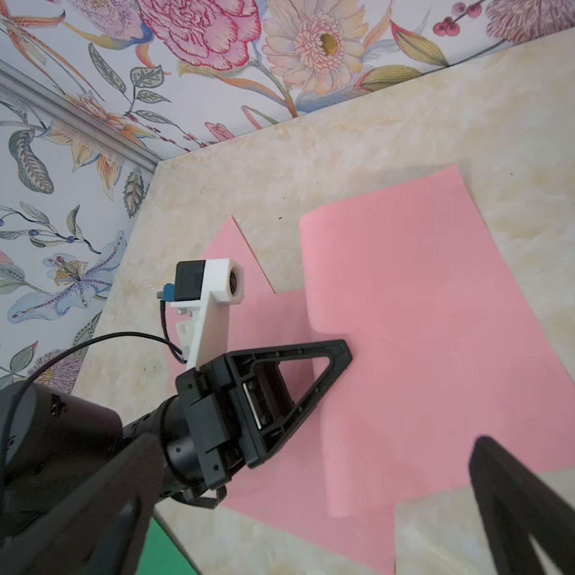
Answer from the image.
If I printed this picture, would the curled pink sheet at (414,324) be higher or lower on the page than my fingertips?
higher
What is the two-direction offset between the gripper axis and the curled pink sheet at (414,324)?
right by 2.7 inches; down by 1.7 inches
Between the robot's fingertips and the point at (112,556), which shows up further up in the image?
the robot's fingertips
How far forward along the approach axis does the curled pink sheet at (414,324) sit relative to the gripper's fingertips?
5.1 inches
